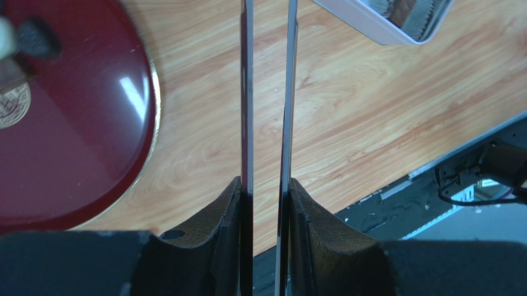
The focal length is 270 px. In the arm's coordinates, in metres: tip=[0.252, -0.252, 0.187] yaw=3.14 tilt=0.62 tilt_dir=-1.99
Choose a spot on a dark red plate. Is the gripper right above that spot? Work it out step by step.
Dark red plate: at (77, 145)
Where the gripper would land: (224, 121)
Offset right in the image ≈ -0.154 m
Offset up in the image ≈ -0.017 m
Image right, in the arm's axes = (cos(yaw), sin(yaw)) = (cos(3.14), sin(3.14)) = (-1.000, 0.002)
Image up, in the arm's axes = (-sin(yaw), cos(yaw)) = (-0.002, -1.000)
Move = offset right × image right + offset up × image up = -0.154 × (-1.000, 0.002) + (-0.017) × (-0.002, -1.000) = (0.154, 0.017) m
Target = tip + move = (0.252, -0.252) + (0.154, 0.017) = (0.406, -0.235) m
Length of the move = √(0.154² + 0.017²) = 0.155 m
Lined up (within 0.02 m)? 0.155 ≥ 0.02, so no
